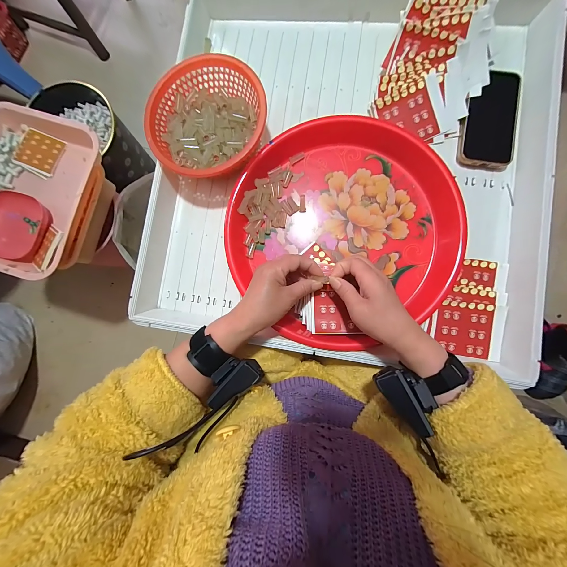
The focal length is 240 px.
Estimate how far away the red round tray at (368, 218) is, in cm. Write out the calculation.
Edge pixels: (223, 233), (468, 233)
Actual size ≈ 36.4 cm
Size in the image = 468 - 223 = 245 px
Depth = focal length · actual size / size in the image = 240 · 36.4 / 245 = 35.7 cm
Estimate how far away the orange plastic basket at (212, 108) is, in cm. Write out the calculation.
Edge pixels: (205, 53), (205, 178)
Actual size ≈ 19.1 cm
Size in the image = 178 - 53 = 125 px
Depth = focal length · actual size / size in the image = 240 · 19.1 / 125 = 36.7 cm
